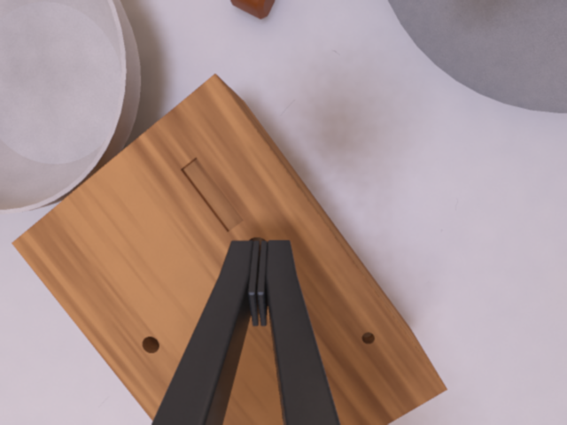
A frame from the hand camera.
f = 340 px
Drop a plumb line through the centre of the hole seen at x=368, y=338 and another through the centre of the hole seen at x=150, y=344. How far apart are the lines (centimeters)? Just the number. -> 10.3
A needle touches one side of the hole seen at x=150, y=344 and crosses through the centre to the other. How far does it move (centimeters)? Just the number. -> 0.9
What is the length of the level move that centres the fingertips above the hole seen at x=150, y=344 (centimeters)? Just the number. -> 7.8
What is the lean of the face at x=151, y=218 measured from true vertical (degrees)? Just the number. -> 90
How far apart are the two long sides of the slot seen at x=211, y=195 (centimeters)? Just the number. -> 0.9
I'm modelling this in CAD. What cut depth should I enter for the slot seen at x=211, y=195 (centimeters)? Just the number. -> 0.4
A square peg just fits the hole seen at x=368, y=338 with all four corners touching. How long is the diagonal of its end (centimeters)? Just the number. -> 0.6
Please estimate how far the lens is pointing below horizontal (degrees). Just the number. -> 81
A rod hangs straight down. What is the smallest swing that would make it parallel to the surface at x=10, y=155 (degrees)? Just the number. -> 53
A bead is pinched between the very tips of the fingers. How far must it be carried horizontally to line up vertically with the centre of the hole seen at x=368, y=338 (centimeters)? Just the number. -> 6.2
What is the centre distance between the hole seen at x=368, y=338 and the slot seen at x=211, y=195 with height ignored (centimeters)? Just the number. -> 9.5
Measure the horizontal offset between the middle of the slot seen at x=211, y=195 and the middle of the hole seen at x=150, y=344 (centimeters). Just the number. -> 7.9
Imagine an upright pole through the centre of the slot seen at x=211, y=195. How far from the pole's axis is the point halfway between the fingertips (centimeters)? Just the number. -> 3.4
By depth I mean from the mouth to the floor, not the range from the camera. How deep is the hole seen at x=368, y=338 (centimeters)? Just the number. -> 0.6
